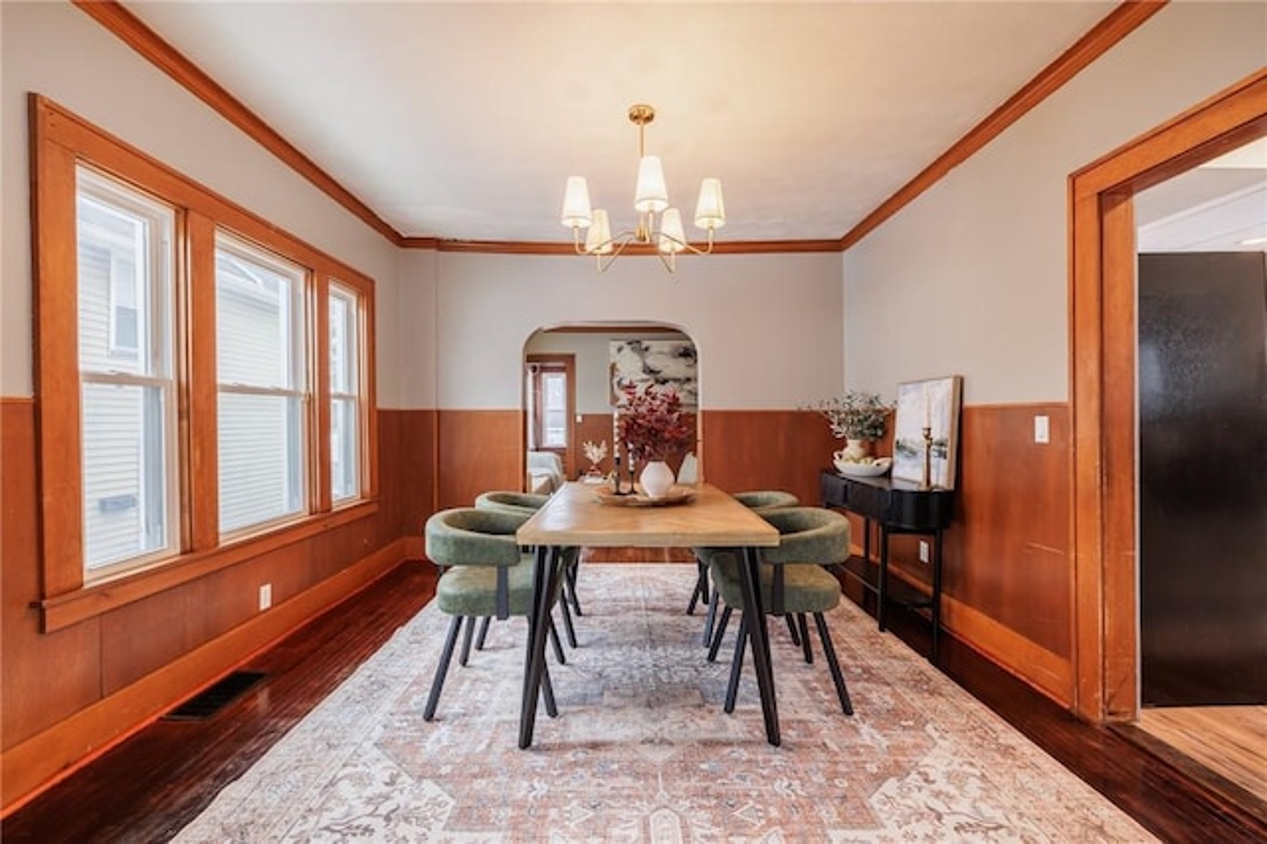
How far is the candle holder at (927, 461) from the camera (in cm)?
336.1
